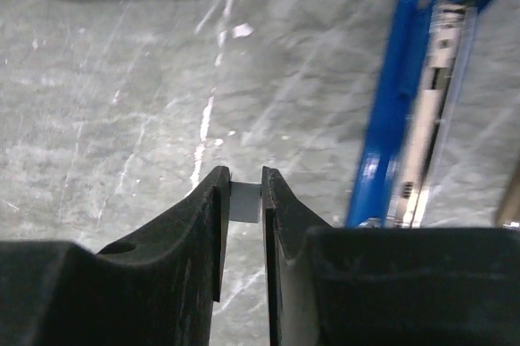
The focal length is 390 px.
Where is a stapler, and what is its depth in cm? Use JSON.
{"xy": [389, 110], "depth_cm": 19.5}
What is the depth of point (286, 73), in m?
0.200
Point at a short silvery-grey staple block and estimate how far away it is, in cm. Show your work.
Pixel: (245, 202)
Opposite edges: (244, 222), (247, 183)
Size in the image = sqrt((247 - 244)^2 + (222 - 183)^2) = 39 px
Physical size ≈ 1.6 cm
Depth = focal length * physical size / size in the image = 390 * 1.6 / 39 = 16.0 cm
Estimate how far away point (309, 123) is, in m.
0.208
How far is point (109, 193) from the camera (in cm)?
22.2
